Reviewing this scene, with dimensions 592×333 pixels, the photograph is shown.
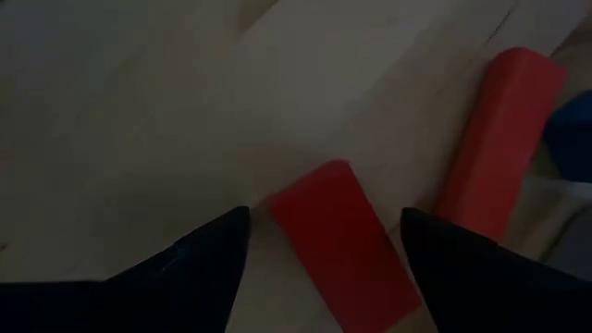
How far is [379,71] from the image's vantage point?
4.47 inches

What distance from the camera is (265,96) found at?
106mm

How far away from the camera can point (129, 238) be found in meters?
0.101

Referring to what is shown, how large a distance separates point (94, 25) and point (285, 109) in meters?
0.067

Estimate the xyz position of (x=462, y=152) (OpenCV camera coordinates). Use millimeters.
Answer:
(63, -6, 114)

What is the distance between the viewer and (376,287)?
3.86 inches

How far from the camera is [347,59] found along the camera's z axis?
11.1cm

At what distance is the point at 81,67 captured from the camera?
0.314 ft

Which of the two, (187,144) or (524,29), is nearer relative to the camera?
(187,144)

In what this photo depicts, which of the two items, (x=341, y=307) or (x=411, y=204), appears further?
(x=411, y=204)

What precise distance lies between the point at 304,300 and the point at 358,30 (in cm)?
10.3

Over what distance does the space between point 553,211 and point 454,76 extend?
77 millimetres

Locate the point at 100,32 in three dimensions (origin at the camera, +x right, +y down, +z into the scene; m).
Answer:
(-0.064, -0.044, 0.096)

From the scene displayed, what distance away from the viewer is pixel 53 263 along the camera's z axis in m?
0.097

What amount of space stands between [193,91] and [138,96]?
1.8cm

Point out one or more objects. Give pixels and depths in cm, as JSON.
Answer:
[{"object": "red block", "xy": [344, 235], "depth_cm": 9.5}]

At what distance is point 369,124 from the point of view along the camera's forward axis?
0.114m

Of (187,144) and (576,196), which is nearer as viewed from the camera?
(187,144)
